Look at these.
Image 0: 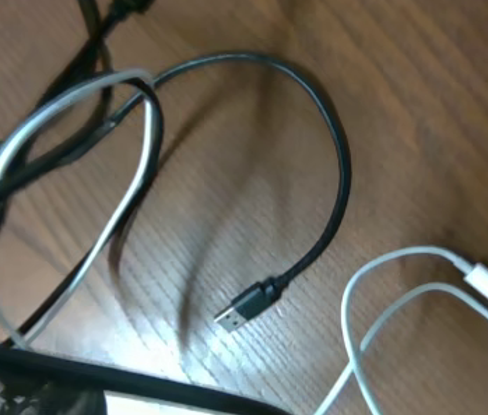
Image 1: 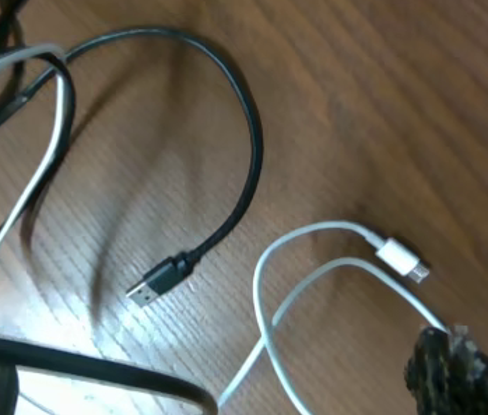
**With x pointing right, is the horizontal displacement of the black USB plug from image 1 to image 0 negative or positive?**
positive

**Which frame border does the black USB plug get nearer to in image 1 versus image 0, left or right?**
left

